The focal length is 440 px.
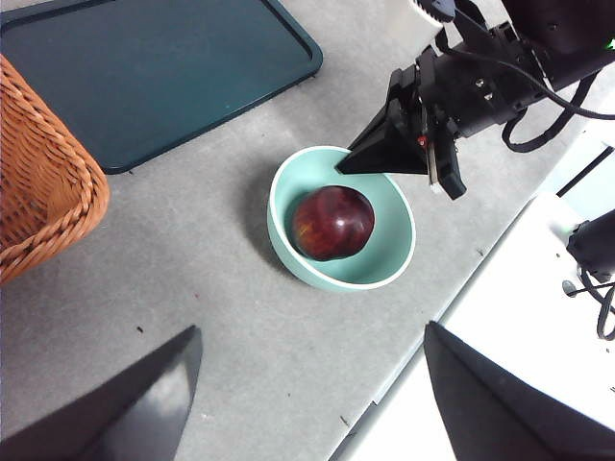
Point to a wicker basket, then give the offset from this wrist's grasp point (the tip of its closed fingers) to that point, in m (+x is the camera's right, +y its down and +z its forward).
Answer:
(39,181), offset (-0.179, -0.062, 0.162)

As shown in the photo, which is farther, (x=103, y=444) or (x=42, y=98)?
(x=42, y=98)

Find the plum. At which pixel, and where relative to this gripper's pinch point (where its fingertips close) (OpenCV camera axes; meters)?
[332, 222], offset (0.012, -0.036, 0.197)

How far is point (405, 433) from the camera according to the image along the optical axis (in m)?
0.330

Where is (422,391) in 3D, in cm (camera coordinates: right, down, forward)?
(8.5, 12.8, 34.8)

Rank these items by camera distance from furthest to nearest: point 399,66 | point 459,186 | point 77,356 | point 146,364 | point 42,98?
point 399,66
point 42,98
point 459,186
point 77,356
point 146,364

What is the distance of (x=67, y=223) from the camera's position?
24.6 centimetres

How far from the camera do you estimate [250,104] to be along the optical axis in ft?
1.298

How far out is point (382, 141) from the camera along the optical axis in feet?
1.090

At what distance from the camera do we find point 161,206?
335mm

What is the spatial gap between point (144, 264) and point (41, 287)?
63mm

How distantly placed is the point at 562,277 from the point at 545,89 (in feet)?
0.857

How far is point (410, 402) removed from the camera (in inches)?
13.43

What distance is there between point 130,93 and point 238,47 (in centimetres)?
12.1

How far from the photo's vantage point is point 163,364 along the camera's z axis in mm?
97

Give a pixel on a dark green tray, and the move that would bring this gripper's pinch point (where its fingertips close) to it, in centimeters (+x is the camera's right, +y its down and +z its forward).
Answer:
(144, 67), offset (-14.7, -17.0, 25.4)

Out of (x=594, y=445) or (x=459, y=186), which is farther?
(x=459, y=186)

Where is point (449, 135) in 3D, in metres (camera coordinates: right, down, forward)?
(0.096, -0.068, 0.311)

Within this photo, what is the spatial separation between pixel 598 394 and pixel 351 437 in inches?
10.15

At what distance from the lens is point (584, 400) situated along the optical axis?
1.322 feet

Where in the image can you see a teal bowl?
[282,192]
